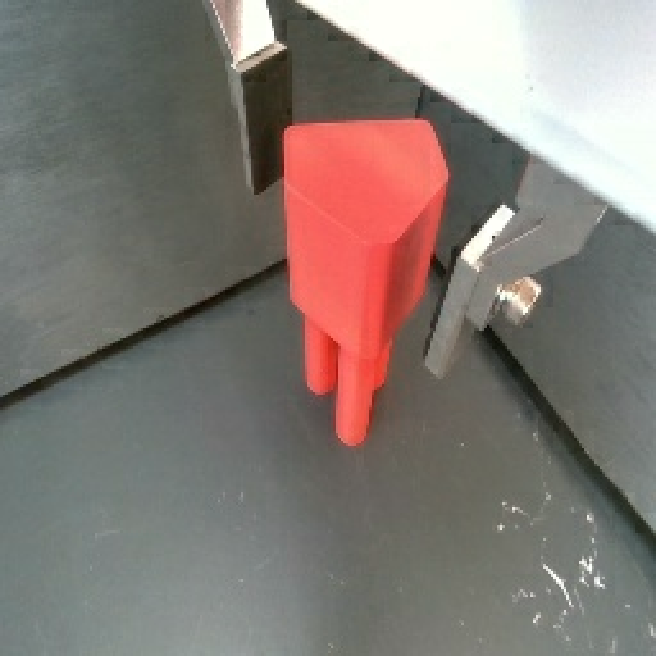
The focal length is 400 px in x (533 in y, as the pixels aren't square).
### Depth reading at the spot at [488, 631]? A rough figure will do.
Approx. 16 cm.

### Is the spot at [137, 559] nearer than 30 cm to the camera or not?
Yes.

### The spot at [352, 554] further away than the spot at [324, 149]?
Yes.

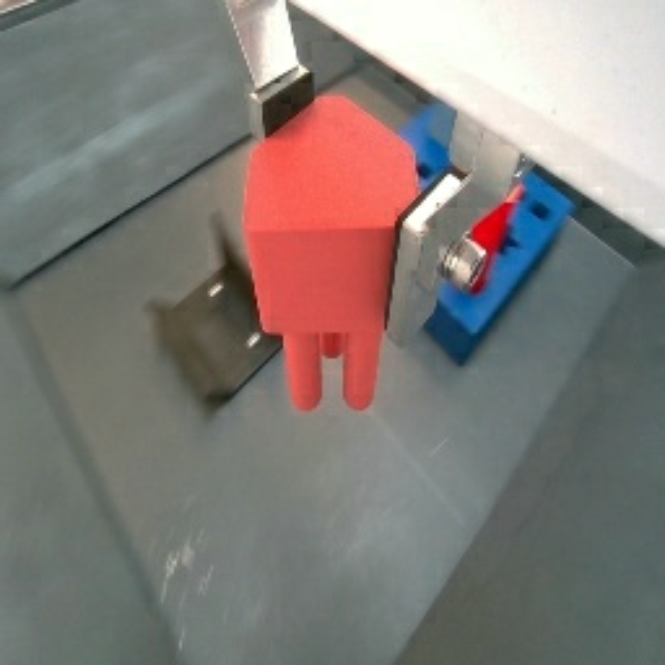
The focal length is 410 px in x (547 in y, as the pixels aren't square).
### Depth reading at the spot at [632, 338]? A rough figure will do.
Approx. 45 cm.

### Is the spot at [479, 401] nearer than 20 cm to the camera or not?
No.

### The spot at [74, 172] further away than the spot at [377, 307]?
Yes.

